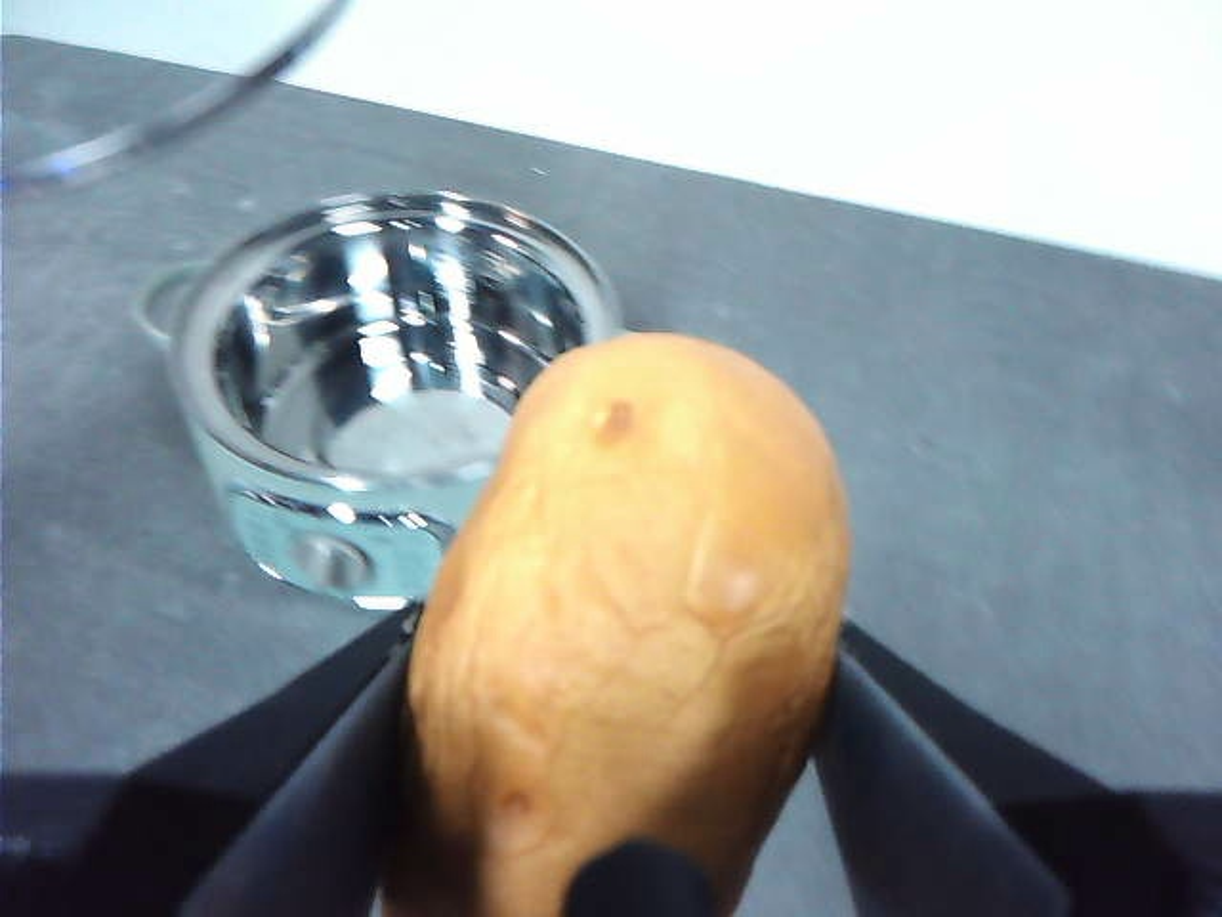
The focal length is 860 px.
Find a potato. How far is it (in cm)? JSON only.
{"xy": [625, 650], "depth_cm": 8.5}
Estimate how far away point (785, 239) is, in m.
0.78
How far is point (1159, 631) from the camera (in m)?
0.54
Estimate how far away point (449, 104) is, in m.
0.87
